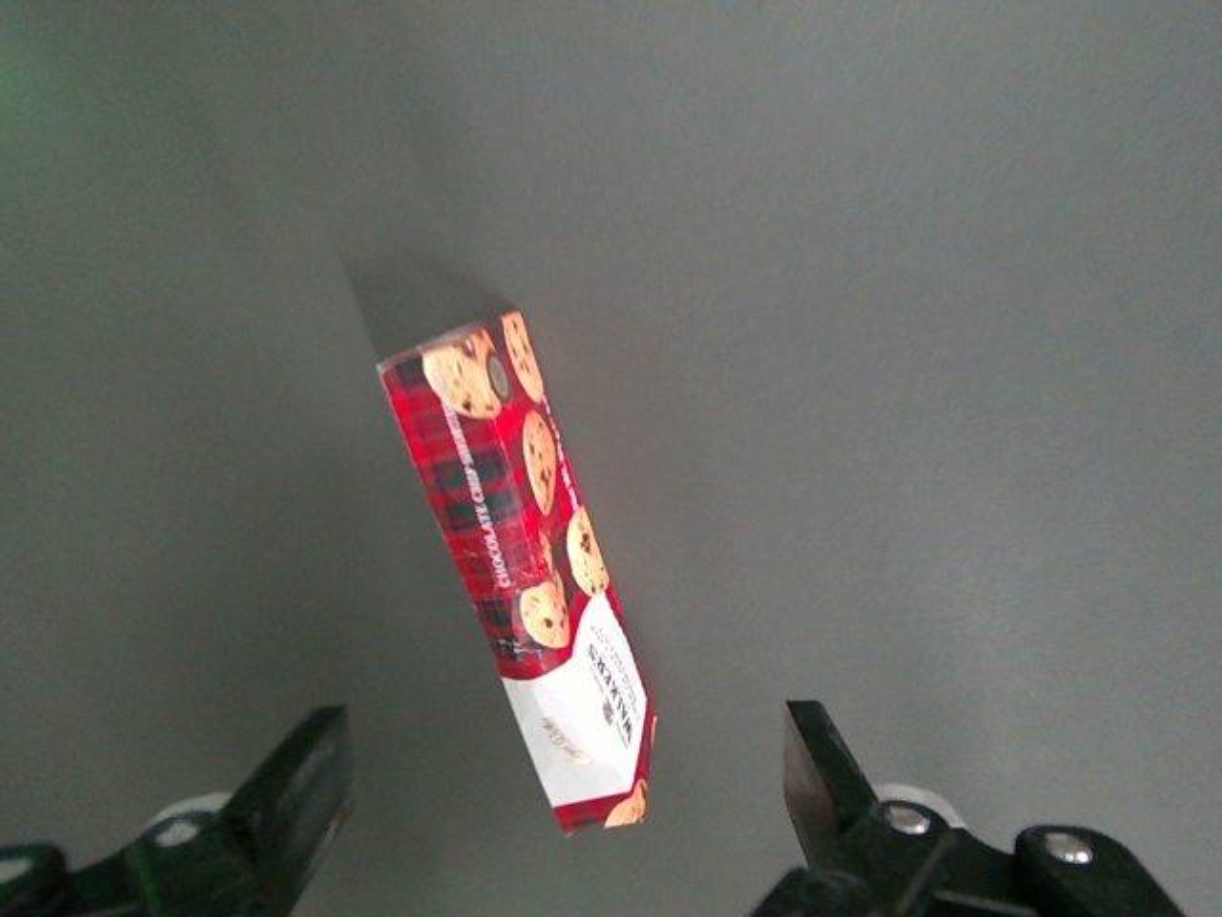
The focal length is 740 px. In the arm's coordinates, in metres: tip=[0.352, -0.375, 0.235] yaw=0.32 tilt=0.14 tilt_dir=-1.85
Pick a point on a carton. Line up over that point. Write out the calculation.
Carton: pixel (526, 554)
Where the gripper would land: (624, 448)
Offset right in the image ≈ -0.035 m
Offset up in the image ≈ -0.022 m
Image right, in the arm's axes = (cos(yaw), sin(yaw)) = (cos(0.32), sin(0.32)) = (0.949, 0.315)
Image up, in the arm's axes = (-sin(yaw), cos(yaw)) = (-0.315, 0.949)
Move = offset right × image right + offset up × image up = -0.035 × (0.949, 0.315) + (-0.022) × (-0.315, 0.949) = (-0.026, -0.032) m
Goal = tip + move = (0.352, -0.375) + (-0.026, -0.032) = (0.326, -0.407) m
Distance to move = √((-0.026)² + (-0.032)²) = 0.041 m
Already lined up (within 0.02 m)? 0.041 ≥ 0.02, so no
